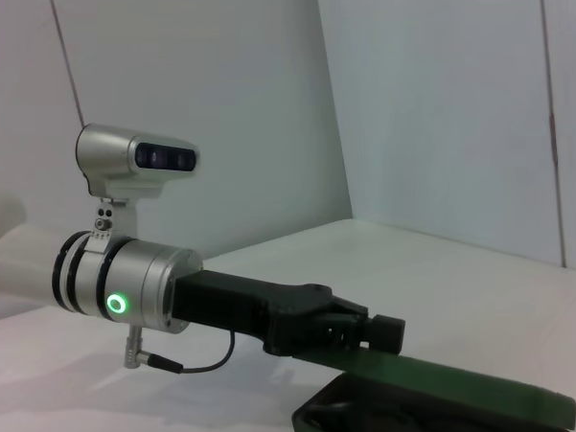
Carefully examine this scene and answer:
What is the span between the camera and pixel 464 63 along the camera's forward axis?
609mm

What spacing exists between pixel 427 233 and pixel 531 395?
1.496 feet

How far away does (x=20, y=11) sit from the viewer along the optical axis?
0.67 m

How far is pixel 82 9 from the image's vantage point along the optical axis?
0.70 m

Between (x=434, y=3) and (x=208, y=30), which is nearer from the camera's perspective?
(x=434, y=3)

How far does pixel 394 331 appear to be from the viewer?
1.217ft

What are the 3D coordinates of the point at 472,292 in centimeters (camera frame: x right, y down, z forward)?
(18.4, 7.6, 58.1)

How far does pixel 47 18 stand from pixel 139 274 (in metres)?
0.45

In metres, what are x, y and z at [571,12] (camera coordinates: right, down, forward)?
(0.234, -0.168, 0.483)

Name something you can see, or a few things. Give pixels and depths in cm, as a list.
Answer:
- lid (453, 383): 34.4 cm

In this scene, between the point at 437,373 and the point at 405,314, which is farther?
the point at 405,314

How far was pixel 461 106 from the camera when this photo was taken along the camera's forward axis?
631mm

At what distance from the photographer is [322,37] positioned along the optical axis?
34.05 inches

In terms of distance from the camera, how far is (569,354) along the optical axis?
1.455ft

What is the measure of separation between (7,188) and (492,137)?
0.56 meters

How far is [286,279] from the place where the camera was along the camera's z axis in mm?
701

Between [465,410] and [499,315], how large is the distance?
7.93 inches

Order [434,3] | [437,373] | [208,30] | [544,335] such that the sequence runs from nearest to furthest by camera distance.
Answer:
[437,373], [544,335], [434,3], [208,30]
